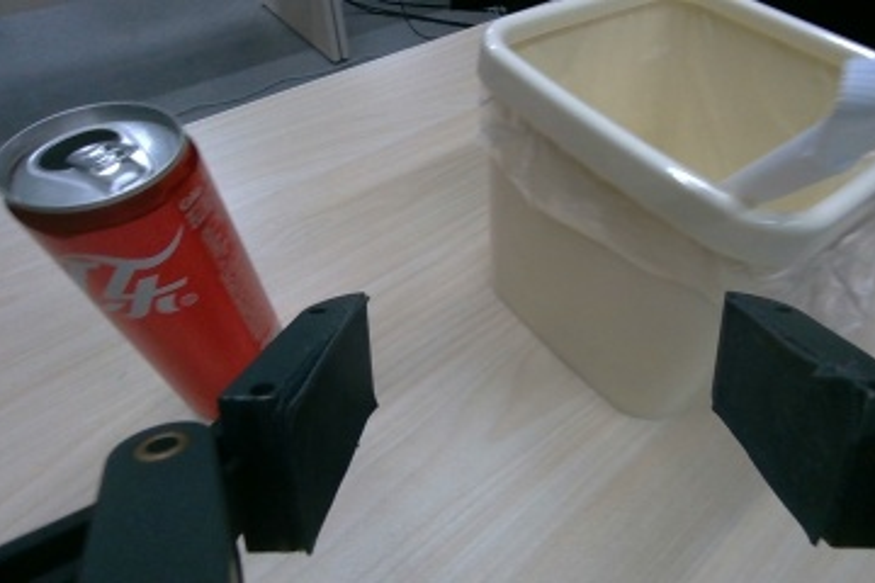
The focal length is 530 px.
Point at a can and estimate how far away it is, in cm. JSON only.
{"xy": [105, 188], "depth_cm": 16.0}
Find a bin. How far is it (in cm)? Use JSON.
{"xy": [647, 91], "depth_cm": 31.7}
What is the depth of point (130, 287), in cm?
17.9
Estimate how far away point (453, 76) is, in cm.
48.7
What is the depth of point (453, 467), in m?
0.259
